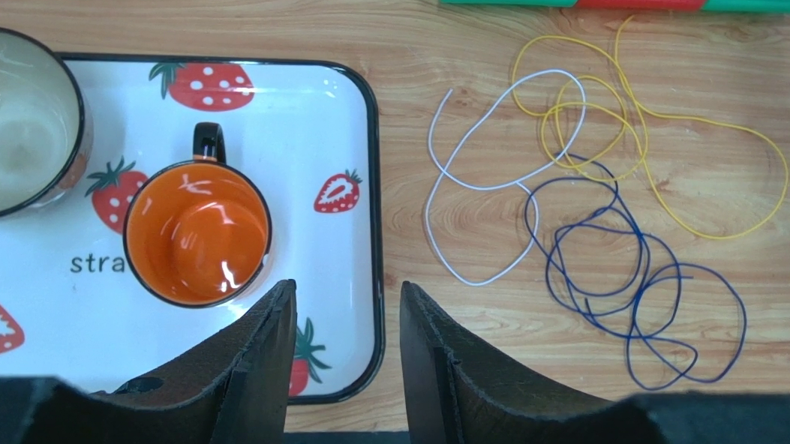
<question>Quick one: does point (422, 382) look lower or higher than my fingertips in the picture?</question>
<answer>lower</answer>
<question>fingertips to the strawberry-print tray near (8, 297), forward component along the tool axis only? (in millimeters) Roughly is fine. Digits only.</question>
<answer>107</answer>
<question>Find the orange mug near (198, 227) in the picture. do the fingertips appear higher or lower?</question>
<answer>lower</answer>
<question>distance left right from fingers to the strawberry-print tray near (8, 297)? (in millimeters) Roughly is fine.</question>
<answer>left 250</answer>
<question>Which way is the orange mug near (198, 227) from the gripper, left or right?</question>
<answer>left</answer>
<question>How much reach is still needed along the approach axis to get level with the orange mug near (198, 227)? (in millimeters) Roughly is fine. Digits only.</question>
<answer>157</answer>
